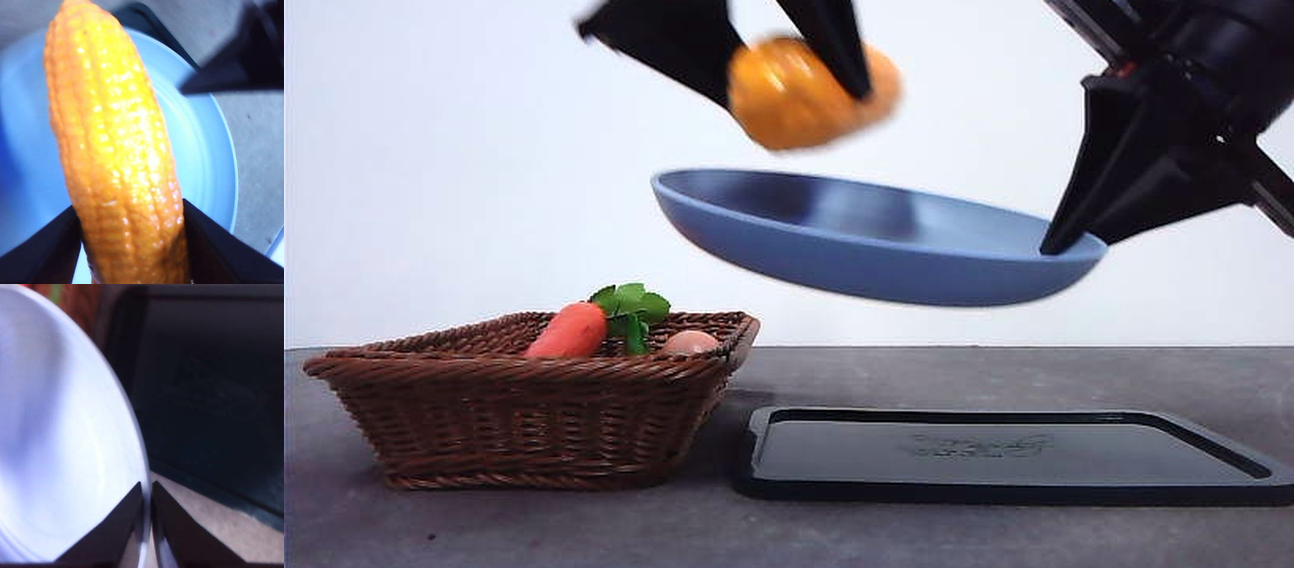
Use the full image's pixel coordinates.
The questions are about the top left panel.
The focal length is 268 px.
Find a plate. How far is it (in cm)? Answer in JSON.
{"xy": [199, 171], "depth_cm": 32.0}
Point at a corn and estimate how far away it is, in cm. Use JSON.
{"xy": [114, 148], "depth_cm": 9.0}
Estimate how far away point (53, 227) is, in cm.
9.5
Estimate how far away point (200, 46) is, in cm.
38.8
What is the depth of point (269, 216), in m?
0.34
